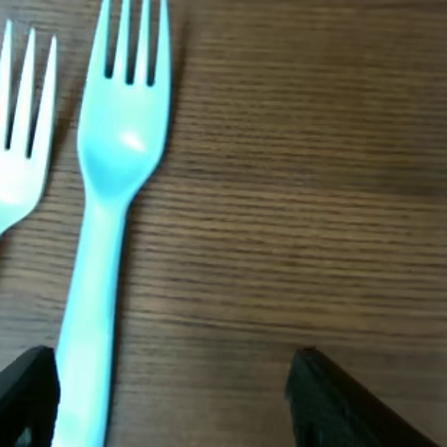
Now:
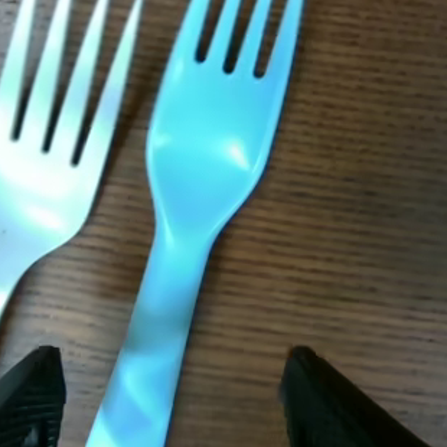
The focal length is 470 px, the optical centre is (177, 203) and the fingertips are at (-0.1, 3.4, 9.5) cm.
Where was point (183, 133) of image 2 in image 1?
[102, 131]
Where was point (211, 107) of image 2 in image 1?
[120, 109]
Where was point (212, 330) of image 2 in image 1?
[140, 281]
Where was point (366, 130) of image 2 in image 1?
[238, 119]
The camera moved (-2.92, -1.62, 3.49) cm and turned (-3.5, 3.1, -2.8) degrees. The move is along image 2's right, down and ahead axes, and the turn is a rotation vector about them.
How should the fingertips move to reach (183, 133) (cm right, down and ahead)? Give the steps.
In image 1: (102, 131)
Lens distortion: small
Without the rotation = (102, 131) rotated by (3.5, -3.1, 2.8) degrees = (79, 96)
Disparity in x = 79 - 183 = -104 px
Pixels from centre = 79 - 177 = -98 px
Depth = (focal length * move right - pixels from centre * move ahead) / disparity = (470 * (-2.92) - (-98) * 3.49) / (-104) = (-1372.4 - (-342.02)) / (-104) = -1030.38 / (-104) = 9.9 cm
Right of the camera = (x - centre x) * depth / focal length = (183 - 177) * 9.9 / 470 = 0.1 cm
Down from the camera = (y - centre y) * depth / focal length = (133 - 203) * 9.9 / 470 = -1.5 cm
From the fingertips = (right, down, depth) - fingertips = (0.1, -1.5, 9.9) - (-0.1, 3.4, 9.5) = (0.2, -4.9, 0.4) cm
Would the fingertips close on that exact spot? no
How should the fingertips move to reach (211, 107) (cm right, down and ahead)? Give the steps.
In image 1: (120, 109)
Lens distortion: small
Without the rotation = (120, 109) rotated by (3.5, -3.1, 2.8) degrees = (98, 74)
Disparity in x = 98 - 211 = -113 px
Pixels from centre = 98 - 177 = -79 px
Depth = (focal length * move right - pixels from centre * move ahead) / disparity = (470 * (-2.92) - (-79) * 3.49) / (-113) = (-1372.4 - (-275.71)) / (-113) = -1096.69 / (-113) = 9.7 cm
Right of the camera = (x - centre x) * depth / focal length = (211 - 177) * 9.7 / 470 = 0.7 cm
Down from the camera = (y - centre y) * depth / focal length = (107 - 203) * 9.7 / 470 = -2.0 cm
From the fingertips = (right, down, depth) - fingertips = (0.7, -2.0, 9.7) - (-0.1, 3.4, 9.5) = (0.8, -5.4, 0.2) cm
Would the fingertips close on that exact spot? no
